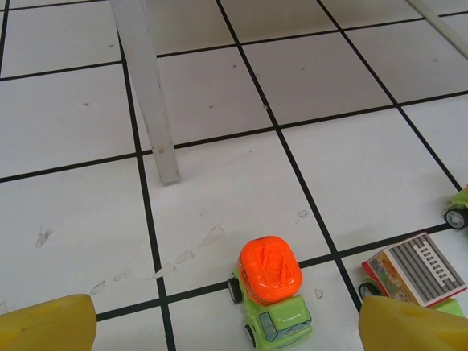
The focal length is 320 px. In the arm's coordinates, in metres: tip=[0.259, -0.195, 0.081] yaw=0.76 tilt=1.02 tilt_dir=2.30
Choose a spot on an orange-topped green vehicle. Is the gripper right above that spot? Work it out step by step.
Orange-topped green vehicle: pixel (266, 278)
Where the gripper would land: (218, 344)
Error right in the picture ≈ 0.020 m
Error up in the picture ≈ 0.022 m
Picture right, in the arm's axes = (cos(yaw), sin(yaw)) = (cos(0.76), sin(0.76)) = (0.725, 0.689)
Picture up, in the arm's axes = (-sin(yaw), cos(yaw)) = (-0.689, 0.725)
Move = error right × picture right + error up × picture up = 0.020 × (0.725, 0.689) + 0.022 × (-0.689, 0.725) = (-0.001, 0.030) m
Target = tip + move = (0.259, -0.195) + (-0.001, 0.030) = (0.258, -0.165) m
Distance to move = √((-0.001)² + 0.030²) = 0.030 m
Lined up (within 0.02 m)? 0.030 ≥ 0.02, so no
